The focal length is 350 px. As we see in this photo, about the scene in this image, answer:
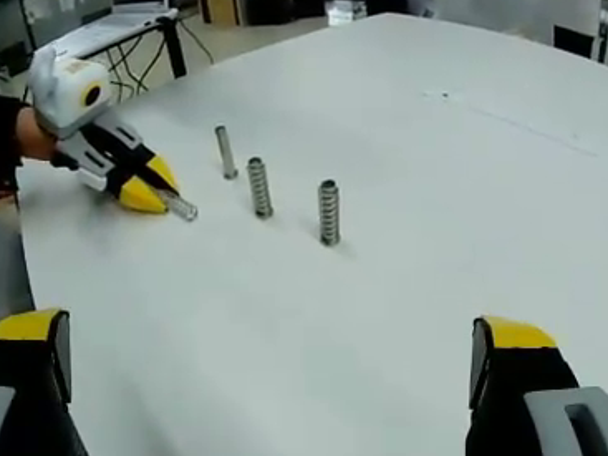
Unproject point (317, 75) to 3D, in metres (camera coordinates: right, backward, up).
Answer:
(0.028, -0.589, 0.271)

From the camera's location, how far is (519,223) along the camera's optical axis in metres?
0.284

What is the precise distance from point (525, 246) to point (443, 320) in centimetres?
11.1

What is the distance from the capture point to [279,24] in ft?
13.821

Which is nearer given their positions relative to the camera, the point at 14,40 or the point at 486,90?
the point at 486,90

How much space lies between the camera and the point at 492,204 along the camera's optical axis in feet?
1.005

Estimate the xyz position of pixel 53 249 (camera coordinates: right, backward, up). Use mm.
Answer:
(-257, -300, -33)

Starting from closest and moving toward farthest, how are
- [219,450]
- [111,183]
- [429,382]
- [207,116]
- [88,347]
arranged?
[219,450]
[429,382]
[88,347]
[111,183]
[207,116]

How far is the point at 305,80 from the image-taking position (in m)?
0.573

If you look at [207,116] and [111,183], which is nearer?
[111,183]

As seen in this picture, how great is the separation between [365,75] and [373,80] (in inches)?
1.29

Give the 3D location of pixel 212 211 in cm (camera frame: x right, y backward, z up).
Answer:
(-8.8, -33.3, 1.5)

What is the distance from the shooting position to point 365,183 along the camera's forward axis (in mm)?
348

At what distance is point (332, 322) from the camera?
23.8 centimetres

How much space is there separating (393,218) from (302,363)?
154 mm

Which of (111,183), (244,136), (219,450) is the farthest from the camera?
(244,136)

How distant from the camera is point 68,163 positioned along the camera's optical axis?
0.953 feet

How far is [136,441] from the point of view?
0.172 m

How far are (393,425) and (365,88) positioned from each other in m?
0.488

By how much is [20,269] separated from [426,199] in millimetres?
426

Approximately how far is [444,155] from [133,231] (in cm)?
34.4

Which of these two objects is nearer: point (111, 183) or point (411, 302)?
point (411, 302)

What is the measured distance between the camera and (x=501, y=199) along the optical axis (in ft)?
1.018
